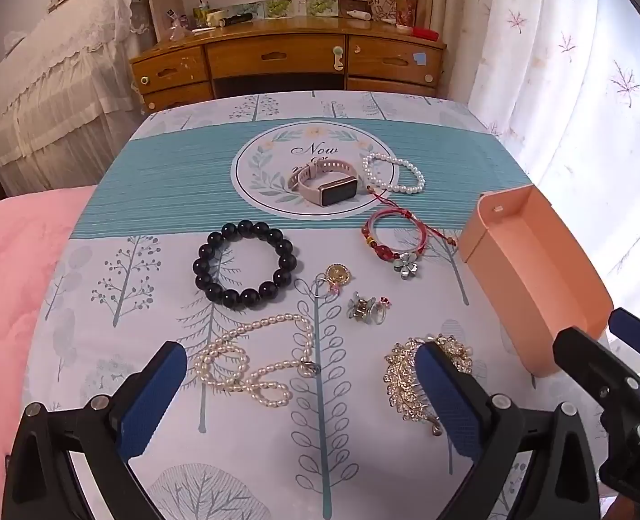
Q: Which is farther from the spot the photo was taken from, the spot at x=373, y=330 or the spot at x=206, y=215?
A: The spot at x=206, y=215
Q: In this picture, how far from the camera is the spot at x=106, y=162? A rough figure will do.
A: 97 cm
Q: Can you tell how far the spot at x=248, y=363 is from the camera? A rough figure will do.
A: 19 cm
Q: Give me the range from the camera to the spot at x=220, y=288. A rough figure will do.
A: 21 cm
